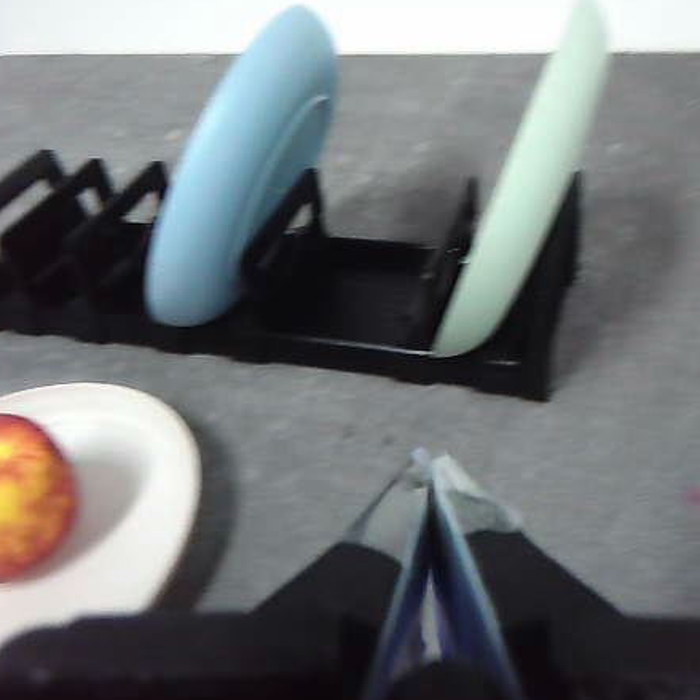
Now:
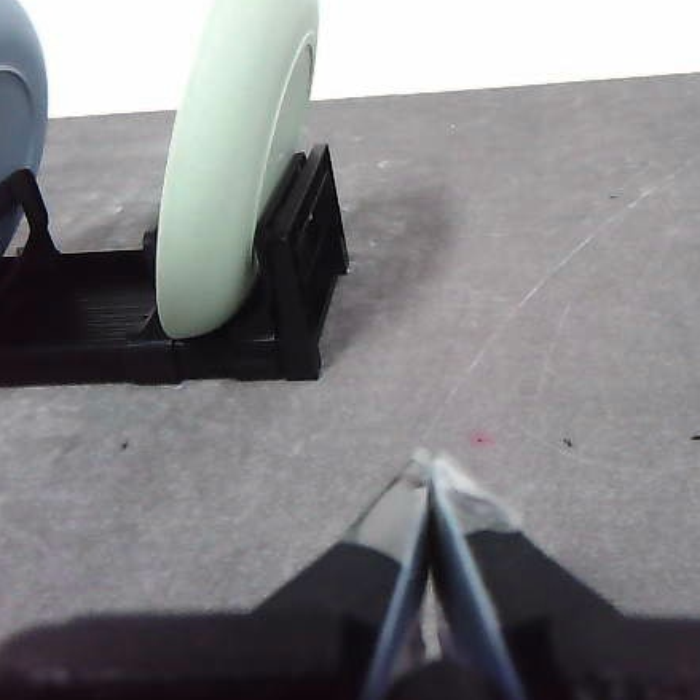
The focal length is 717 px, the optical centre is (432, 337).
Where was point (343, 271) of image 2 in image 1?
[573, 282]
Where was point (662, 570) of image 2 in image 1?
out of view
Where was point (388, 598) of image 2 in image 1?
on the gripper
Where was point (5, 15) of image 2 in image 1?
[316, 53]
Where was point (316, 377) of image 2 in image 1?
[546, 400]
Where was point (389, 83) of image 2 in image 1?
[627, 40]
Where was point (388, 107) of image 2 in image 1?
[623, 70]
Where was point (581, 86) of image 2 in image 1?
out of view
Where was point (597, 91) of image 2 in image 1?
out of view
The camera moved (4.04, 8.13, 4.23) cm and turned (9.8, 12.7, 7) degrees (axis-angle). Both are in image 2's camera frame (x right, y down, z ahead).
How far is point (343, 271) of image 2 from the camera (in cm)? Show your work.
Match in image 1: (573, 282)
Lens distortion: small
Corrected for the turn = (573, 282) rotated by (-9.8, -12.7, -7) degrees = (412, 398)
Shift in y = 398 - 271 = 127 px
Pixels from centre = 398 - 337 = 61 px
Depth = (focal length · move down - pixels from centre · move ahead) / shift = (717 · 8.13 - 61 · 4.23) / 127 = (5829.21 - 258.03) / 127 = 5571.18 / 127 = 43.9 cm
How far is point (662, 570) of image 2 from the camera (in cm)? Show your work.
Match in image 1: out of view, so can't triangulate
Estimated depth ≈ 24.7 cm
